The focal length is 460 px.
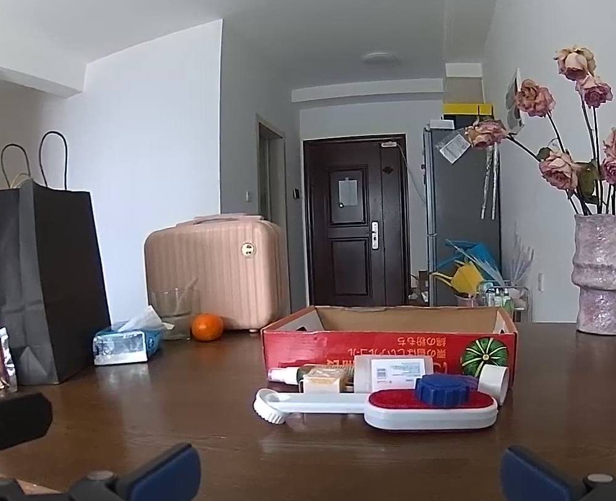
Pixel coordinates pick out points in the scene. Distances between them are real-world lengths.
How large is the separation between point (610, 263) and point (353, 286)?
4.514 m

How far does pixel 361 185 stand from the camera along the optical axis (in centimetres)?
521.2

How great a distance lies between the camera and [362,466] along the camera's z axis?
0.347m

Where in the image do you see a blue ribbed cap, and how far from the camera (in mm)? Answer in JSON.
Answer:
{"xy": [441, 389], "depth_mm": 399}

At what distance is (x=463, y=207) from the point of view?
3.318 metres

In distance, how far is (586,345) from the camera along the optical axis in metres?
0.684

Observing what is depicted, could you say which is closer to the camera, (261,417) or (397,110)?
(261,417)

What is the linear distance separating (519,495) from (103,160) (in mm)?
3873

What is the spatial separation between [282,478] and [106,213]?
354.5cm

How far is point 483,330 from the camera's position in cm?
71.5

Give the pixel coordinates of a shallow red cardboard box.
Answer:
(388, 342)

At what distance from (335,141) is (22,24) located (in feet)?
11.865

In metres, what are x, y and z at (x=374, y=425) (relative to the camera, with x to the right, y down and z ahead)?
(0.061, 0.163, 0.406)

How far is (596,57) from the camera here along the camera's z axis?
3.832 ft

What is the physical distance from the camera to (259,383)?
0.593 metres

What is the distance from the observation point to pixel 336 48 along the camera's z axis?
3.909m

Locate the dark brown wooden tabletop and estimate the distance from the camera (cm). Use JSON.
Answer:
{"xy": [413, 475], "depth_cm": 32.2}

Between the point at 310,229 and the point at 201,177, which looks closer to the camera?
the point at 201,177

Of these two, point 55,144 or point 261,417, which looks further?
point 55,144

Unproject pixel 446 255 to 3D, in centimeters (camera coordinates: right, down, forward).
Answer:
(102.2, 2.2, 332.9)
